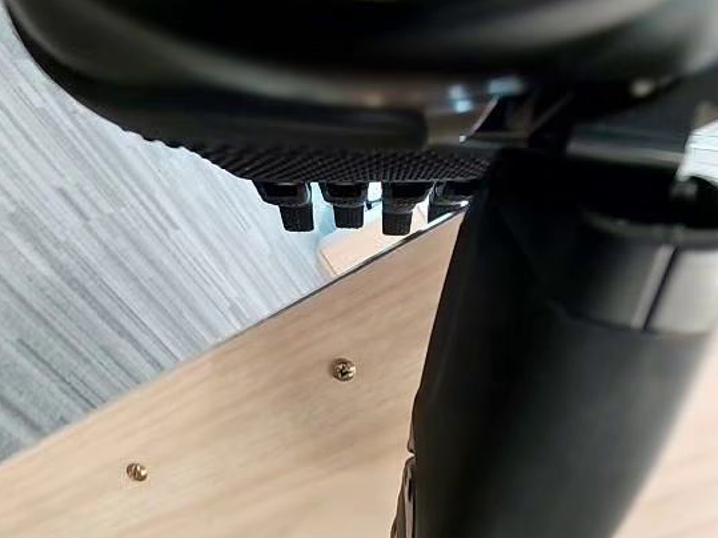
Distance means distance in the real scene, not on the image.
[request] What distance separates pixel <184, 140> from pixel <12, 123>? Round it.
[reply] I'd say 133 centimeters.
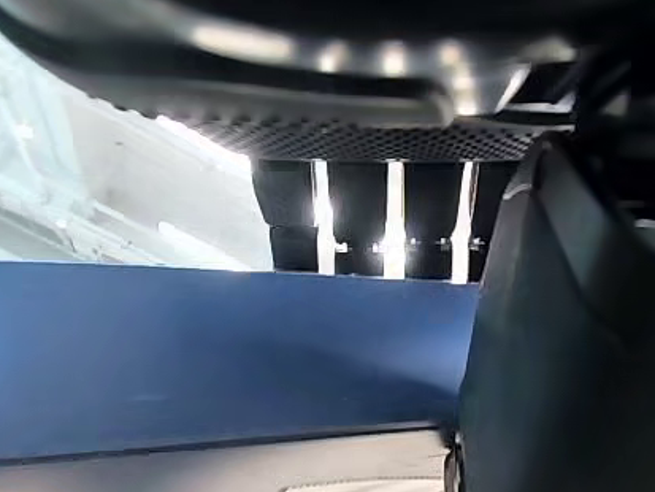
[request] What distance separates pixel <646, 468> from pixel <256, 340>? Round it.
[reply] I'd say 7 centimeters.
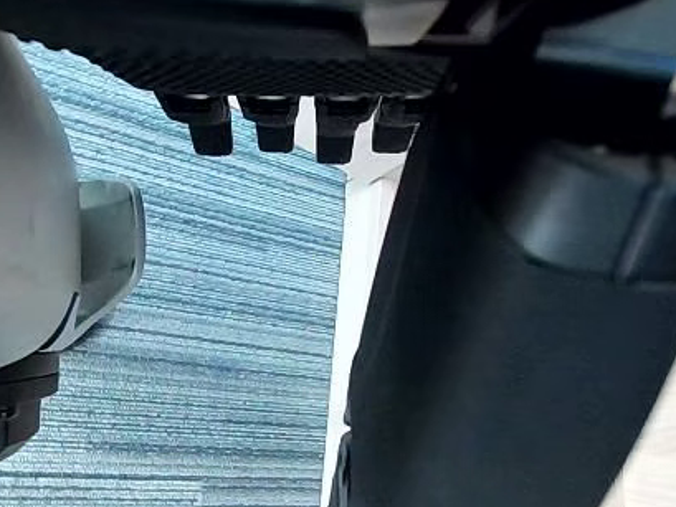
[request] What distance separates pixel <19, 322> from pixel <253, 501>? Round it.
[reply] I'd say 43 centimeters.
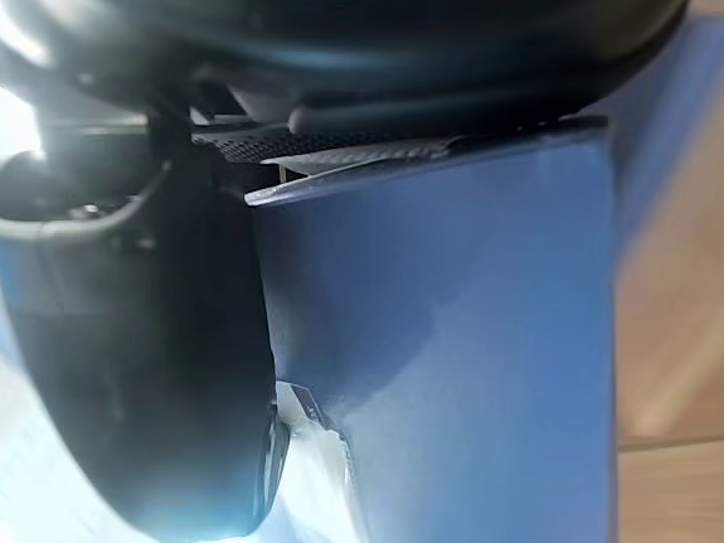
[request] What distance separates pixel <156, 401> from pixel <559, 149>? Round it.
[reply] I'd say 7 centimeters.
